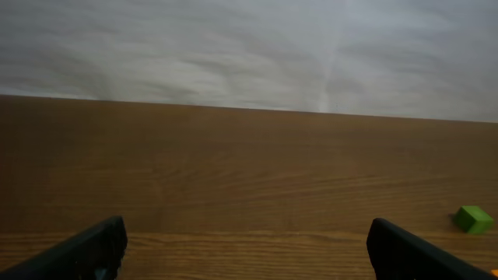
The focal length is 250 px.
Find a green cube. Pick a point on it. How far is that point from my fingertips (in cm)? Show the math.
Where the fingertips would meet: pixel (244, 233), depth ≈ 9.6 cm
Green cube: pixel (472, 220), depth ≈ 33.4 cm
Forward = object depth - fingertip depth = 33.4 - 9.6 = 23.8 cm
Right of the fingertips ≈ 30.6 cm
Down from the fingertips ≈ 7.1 cm
Straight-line distance = √(forward² + right² + down²) = √(23.8² + 30.6² + 7.1²) = 39.4 cm
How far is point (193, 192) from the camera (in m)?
0.36
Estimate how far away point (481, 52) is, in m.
0.61
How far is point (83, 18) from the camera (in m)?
0.52
